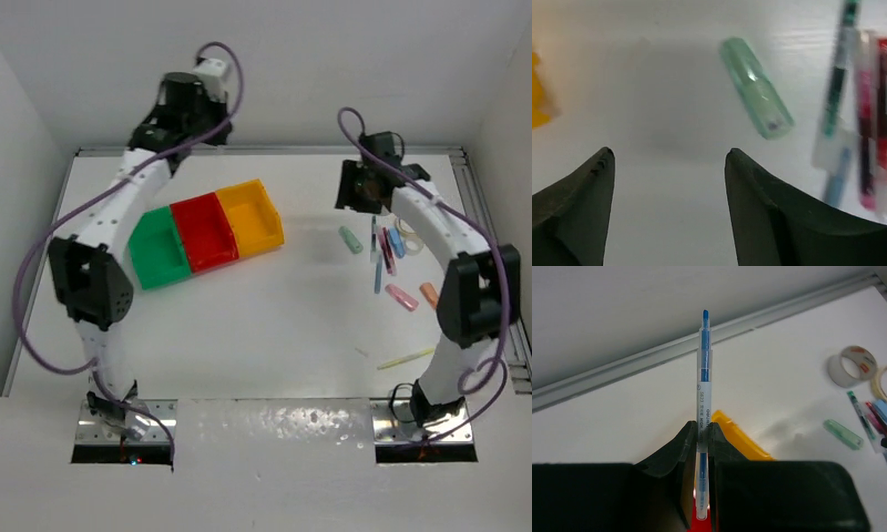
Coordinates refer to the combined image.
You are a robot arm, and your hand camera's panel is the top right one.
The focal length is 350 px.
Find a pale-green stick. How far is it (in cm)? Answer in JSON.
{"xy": [756, 88], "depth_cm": 26.8}
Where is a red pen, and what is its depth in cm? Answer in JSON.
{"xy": [883, 98], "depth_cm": 25.7}
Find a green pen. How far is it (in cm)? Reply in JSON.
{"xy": [840, 67], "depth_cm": 26.0}
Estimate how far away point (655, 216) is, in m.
0.32
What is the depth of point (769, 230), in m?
0.08
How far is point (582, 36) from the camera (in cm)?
30.0
